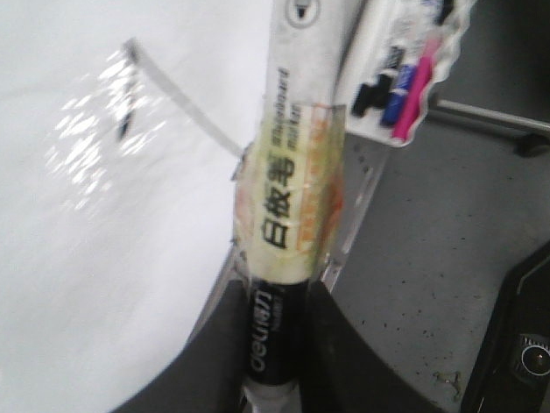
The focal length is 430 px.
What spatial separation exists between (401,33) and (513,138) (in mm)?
736

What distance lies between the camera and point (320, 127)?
87 mm

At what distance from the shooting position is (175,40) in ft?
0.753

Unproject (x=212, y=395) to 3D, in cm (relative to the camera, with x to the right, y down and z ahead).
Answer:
(-1.0, 2.9, 6.7)

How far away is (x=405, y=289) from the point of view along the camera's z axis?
100.1 centimetres

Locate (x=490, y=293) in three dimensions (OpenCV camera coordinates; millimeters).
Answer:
(464, 187, 947)

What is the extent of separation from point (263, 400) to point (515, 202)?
1033 millimetres

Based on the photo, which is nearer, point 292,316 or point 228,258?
point 292,316

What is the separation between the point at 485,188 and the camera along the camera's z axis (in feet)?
3.303

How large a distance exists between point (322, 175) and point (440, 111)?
107.5 cm

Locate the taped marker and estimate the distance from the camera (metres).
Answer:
[289, 199], 0.092 metres

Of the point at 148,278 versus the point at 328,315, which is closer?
the point at 328,315

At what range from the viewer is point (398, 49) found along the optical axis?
423mm

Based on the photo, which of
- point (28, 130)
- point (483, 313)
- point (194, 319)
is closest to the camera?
point (28, 130)

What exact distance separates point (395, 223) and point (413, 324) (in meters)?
0.234

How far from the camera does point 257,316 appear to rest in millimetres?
103

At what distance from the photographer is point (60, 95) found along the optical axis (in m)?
0.206

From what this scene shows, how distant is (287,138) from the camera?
0.288 ft
